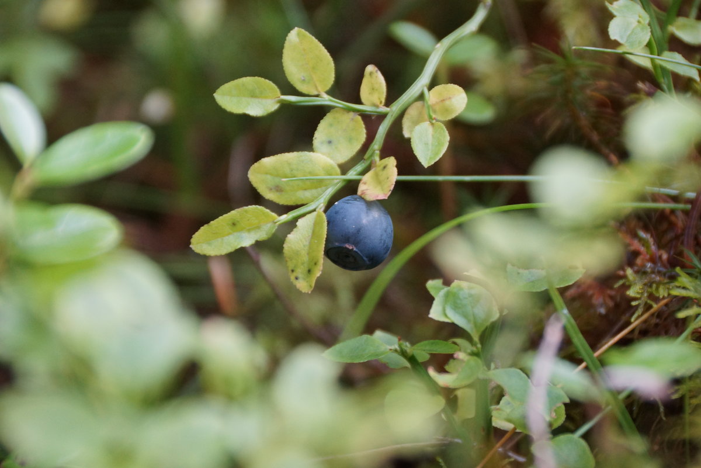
**Question:** the camera and the blueberry more than 5 centimetres apart? Return a boolean.
**Answer:** true

**Question:** From this vantage point, how far off is the green leaf at pixel [92, 153]?
**Answer:** 9.7 centimetres

**Question:** Is the distance from the camera to the leaf with serrated edge at pixel [290, 169] smaller than the distance from the camera to the spot at [659, 229]? Return a boolean.
**Answer:** true

**Question:** Is the separation between the spot at [110, 401] and the camera under 4 centimetres? Return a boolean.
**Answer:** false

**Question:** The spot at [225, 393] is how far from the camera?
**Answer:** 8.9 centimetres

**Question:** How far back from the lens is the spot at [79, 227]?
**Answer:** 9.1 centimetres

**Question:** Any idea how far the green leaf at pixel [92, 153] is from the blueberry at pixel [357, 233]?
**Answer:** 3.5 centimetres

